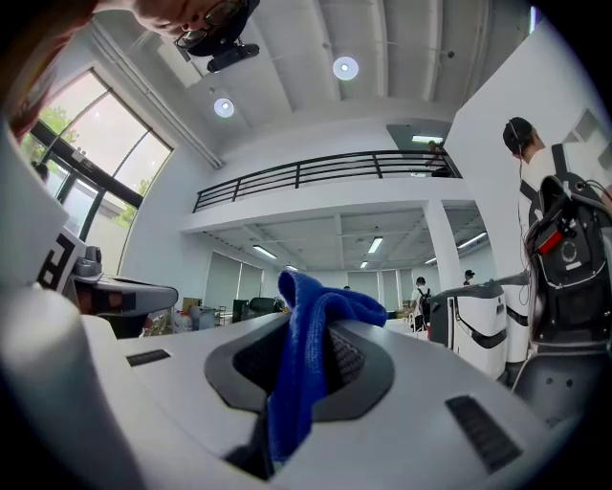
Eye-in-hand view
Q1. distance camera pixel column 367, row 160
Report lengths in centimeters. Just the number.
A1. 241.7

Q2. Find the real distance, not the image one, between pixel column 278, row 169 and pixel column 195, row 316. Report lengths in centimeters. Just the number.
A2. 416.8

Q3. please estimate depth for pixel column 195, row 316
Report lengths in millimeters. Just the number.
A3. 2926

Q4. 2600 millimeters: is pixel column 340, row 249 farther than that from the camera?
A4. Yes

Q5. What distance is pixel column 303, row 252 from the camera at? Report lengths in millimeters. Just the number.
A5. 4993

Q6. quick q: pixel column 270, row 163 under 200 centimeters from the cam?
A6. No

